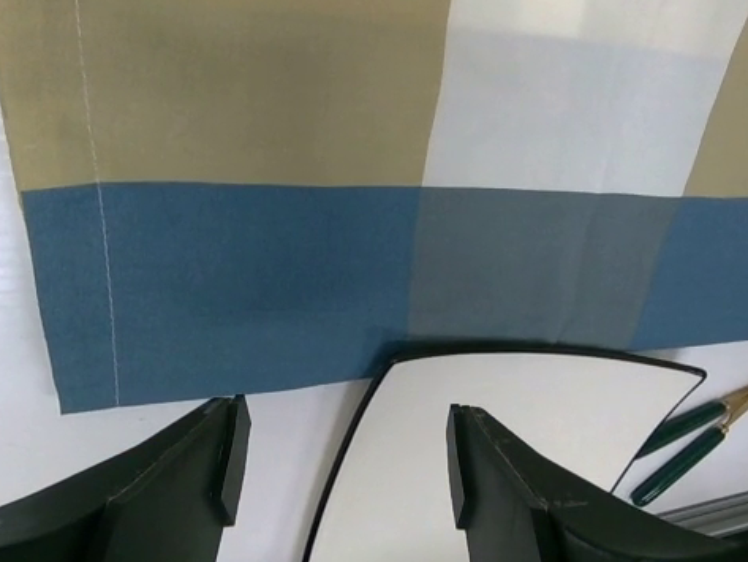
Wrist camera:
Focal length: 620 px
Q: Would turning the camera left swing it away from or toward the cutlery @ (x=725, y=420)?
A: away from
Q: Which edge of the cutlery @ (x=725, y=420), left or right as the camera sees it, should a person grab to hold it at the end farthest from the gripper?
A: right
